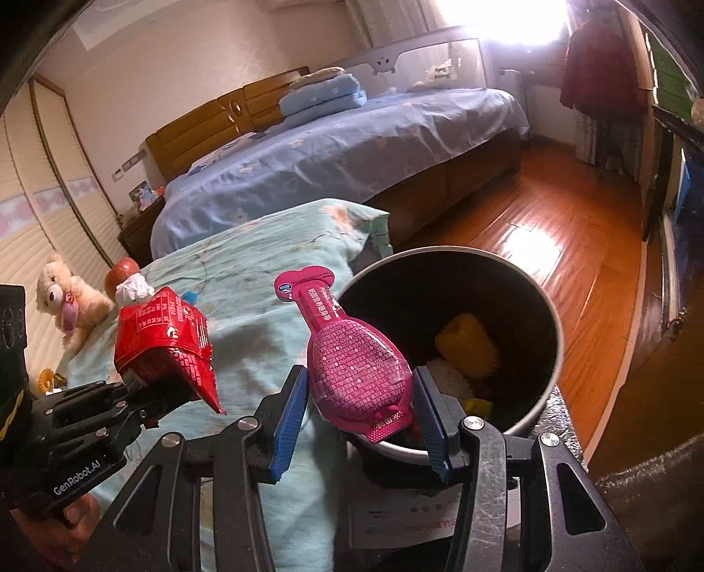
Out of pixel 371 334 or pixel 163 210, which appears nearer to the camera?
pixel 371 334

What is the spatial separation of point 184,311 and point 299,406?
95mm

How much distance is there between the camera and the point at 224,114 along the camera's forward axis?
71.74 inches

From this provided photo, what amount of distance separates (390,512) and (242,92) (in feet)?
9.705

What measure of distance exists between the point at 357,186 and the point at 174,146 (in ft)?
7.084

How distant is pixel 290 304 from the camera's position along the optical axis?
235mm

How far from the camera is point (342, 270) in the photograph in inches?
11.79

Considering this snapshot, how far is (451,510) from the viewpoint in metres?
0.271

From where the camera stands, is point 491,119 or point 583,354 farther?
point 491,119

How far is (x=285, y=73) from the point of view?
193.2 cm

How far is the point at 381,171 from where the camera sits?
74.1cm

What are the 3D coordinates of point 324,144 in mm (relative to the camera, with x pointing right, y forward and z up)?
(-88, 639, 425)

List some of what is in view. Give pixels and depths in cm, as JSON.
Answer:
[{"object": "pink plastic pouch", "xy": [352, 361], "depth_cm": 11.6}, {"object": "trash bin", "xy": [552, 317], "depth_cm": 17.4}, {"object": "polished wooden floor", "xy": [550, 229], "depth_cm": 90.2}]

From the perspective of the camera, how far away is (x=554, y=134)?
4.759 feet

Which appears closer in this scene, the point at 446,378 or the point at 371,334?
the point at 371,334

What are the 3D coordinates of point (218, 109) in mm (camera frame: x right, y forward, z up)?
(-1263, 1772, 1760)

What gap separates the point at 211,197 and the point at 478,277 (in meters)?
0.599

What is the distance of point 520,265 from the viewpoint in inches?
32.35
